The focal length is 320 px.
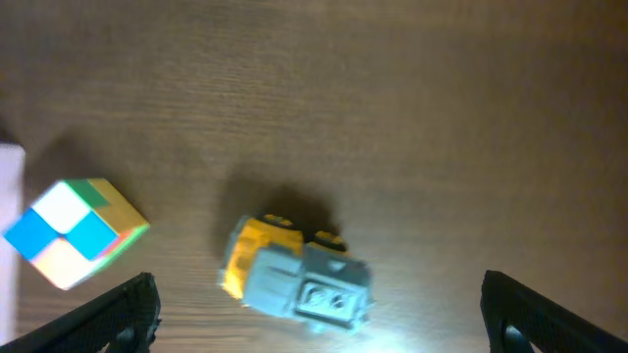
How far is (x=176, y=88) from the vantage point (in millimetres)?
254

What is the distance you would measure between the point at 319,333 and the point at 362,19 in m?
0.270

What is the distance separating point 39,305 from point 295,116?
9.86 inches

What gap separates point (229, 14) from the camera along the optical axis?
25.7 cm

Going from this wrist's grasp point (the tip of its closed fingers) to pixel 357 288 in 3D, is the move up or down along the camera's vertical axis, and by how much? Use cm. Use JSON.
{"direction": "down", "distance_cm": 3.6}

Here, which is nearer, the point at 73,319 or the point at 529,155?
the point at 73,319

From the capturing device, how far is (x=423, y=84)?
0.275m

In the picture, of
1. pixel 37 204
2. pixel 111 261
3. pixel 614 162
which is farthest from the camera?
pixel 614 162

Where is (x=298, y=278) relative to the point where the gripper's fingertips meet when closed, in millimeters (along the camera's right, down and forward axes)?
(-8, 29, 103)

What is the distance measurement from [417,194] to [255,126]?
0.491 ft

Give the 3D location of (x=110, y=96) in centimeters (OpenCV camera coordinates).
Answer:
(-15.9, -6.3, 24.9)

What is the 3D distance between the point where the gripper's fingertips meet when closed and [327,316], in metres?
0.117

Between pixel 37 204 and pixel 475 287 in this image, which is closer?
pixel 37 204

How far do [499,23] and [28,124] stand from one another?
15.76 inches

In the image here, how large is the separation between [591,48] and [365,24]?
8.43 inches

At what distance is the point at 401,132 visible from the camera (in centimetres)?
27.4

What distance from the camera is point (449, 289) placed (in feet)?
0.922

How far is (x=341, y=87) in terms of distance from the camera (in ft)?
0.879

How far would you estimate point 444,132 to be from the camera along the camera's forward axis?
0.912ft

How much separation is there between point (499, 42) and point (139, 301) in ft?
1.080

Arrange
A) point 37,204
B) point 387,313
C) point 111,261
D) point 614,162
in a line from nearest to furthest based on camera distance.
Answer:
point 37,204 < point 111,261 < point 387,313 < point 614,162

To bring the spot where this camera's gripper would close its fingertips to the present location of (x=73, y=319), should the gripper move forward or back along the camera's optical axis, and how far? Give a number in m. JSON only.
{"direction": "back", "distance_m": 0.026}

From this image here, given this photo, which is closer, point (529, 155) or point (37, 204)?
point (37, 204)

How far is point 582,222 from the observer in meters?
0.294

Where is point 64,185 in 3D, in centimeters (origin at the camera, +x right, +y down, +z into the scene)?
(-15.6, 0.6, 19.9)

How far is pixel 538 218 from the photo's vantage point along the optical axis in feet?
0.948

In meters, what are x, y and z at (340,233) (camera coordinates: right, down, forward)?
(0.025, 0.049, 0.270)
